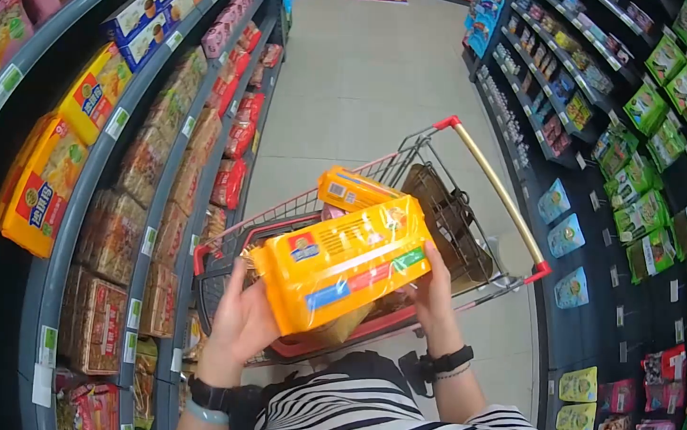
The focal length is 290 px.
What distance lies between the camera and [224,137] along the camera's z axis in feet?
3.694

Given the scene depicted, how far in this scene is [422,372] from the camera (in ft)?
1.207

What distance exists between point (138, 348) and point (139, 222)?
42.5 centimetres

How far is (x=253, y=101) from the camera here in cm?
146.5

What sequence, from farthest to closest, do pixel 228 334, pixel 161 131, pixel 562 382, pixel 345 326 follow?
pixel 562 382 → pixel 161 131 → pixel 345 326 → pixel 228 334

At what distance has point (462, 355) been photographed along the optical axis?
360 millimetres

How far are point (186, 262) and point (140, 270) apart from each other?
28.4 cm

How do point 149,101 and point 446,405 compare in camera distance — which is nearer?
point 446,405

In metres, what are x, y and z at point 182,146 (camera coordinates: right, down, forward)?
(-0.501, -0.216, 0.795)

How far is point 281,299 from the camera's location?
33.5 cm

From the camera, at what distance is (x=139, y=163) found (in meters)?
0.614

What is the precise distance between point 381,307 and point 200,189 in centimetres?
76.8

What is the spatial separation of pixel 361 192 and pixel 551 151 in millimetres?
1229

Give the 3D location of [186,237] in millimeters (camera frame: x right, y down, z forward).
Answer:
(-552, 81, 921)

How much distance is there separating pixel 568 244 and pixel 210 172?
1659 mm

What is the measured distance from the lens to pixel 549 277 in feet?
3.928

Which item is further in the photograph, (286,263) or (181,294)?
(181,294)

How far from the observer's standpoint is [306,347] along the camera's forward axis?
0.524 metres

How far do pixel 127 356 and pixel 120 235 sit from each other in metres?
0.302

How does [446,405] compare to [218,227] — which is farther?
[218,227]

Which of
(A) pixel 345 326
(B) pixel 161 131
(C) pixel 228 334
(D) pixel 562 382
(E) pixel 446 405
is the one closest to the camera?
(C) pixel 228 334

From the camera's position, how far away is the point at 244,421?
0.267 m

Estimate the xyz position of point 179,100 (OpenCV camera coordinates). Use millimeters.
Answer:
(-506, -356, 750)
